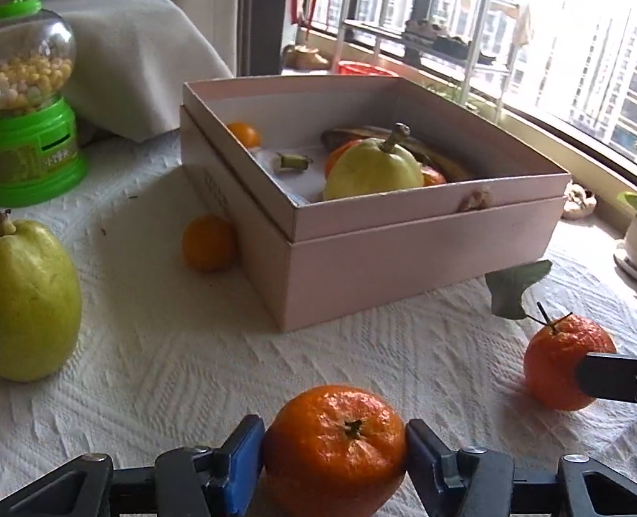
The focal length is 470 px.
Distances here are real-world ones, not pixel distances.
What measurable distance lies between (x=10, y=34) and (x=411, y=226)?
0.294 metres

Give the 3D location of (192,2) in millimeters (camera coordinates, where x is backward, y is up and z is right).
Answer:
(-497, 317, -153)

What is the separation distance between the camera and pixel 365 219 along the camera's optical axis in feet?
0.664

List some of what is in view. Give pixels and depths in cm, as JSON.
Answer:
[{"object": "green candy dispenser", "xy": [31, 142], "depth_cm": 27.7}, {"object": "pink box", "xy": [392, 255], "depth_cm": 22.2}, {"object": "loose pear", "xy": [19, 298], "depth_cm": 14.9}, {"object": "small mandarin", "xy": [209, 242], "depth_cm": 24.0}]

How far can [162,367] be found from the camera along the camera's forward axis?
0.194m

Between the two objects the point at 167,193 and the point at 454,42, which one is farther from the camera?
the point at 454,42

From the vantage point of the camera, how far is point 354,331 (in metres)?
0.225

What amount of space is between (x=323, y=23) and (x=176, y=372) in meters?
3.329

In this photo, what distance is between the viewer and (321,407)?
128mm

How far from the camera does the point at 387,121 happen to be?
1.349 ft

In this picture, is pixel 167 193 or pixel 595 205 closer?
pixel 167 193

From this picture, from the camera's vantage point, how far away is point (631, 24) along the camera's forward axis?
5.467ft

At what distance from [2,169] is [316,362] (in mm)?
266

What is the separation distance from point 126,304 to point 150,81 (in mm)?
200

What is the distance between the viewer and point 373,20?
253.8cm

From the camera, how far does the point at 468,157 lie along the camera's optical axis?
1.137 feet

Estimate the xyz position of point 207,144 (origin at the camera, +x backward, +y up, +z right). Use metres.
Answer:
(-0.267, 0.069, -0.066)

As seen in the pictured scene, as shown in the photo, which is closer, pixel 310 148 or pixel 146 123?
pixel 146 123
